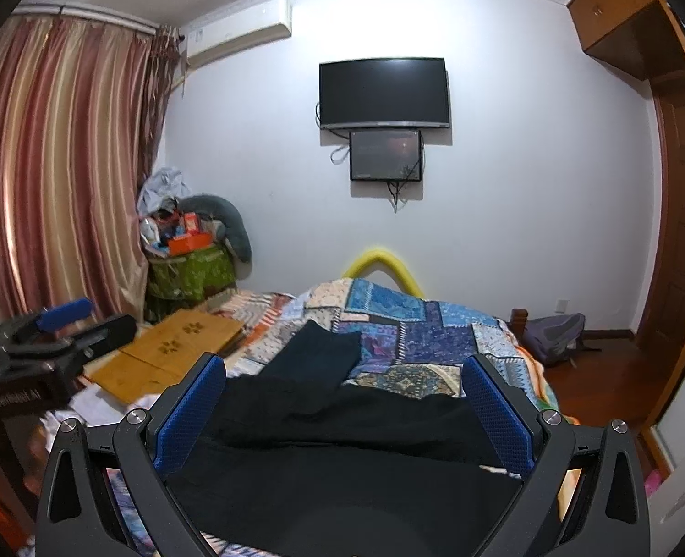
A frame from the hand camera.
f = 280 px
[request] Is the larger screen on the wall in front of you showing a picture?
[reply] No, the larger screen is dark.
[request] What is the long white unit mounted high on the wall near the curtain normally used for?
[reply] Cooling or heating the room
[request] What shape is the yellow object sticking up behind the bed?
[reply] A curved arch
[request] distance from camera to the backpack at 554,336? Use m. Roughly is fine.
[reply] 1.3 meters
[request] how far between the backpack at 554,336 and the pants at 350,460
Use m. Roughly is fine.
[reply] 1.5 meters
